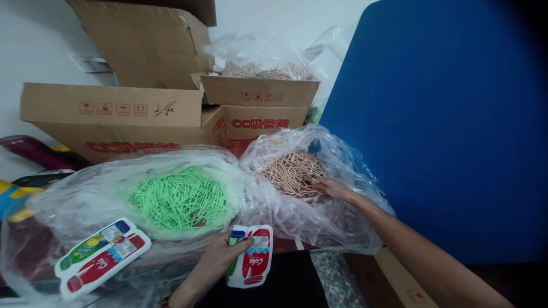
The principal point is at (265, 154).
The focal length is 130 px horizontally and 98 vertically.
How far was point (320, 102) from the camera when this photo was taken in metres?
0.688

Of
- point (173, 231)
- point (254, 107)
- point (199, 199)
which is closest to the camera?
point (173, 231)

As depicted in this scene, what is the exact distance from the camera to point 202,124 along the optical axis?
411mm

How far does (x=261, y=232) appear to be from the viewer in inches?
11.47

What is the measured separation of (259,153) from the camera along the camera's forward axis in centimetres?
54.5

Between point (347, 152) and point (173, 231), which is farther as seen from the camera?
point (347, 152)

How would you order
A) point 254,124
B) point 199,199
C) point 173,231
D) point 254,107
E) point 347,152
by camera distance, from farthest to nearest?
1. point 254,124
2. point 254,107
3. point 347,152
4. point 199,199
5. point 173,231

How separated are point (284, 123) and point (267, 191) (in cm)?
49.0

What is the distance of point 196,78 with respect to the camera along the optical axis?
1.739 ft

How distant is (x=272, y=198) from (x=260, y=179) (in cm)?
8.7

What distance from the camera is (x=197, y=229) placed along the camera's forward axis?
13.82 inches

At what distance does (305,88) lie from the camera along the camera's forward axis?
582 millimetres

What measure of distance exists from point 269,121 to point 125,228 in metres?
0.714

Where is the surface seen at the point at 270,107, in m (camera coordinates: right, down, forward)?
(0.026, -0.297, 0.640)

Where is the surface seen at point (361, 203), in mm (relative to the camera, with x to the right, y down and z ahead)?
(236, 158, 331)

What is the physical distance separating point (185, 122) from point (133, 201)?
0.345m

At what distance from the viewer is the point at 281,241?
13.83 inches

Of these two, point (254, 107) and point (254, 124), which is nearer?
point (254, 107)

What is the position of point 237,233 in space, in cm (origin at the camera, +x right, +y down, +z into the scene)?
(-5.6, 20.6, 26.6)

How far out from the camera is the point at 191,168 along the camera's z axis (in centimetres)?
47.4

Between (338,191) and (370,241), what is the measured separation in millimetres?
169

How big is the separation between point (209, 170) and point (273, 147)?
27.8cm

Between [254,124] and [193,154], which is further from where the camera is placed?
[254,124]
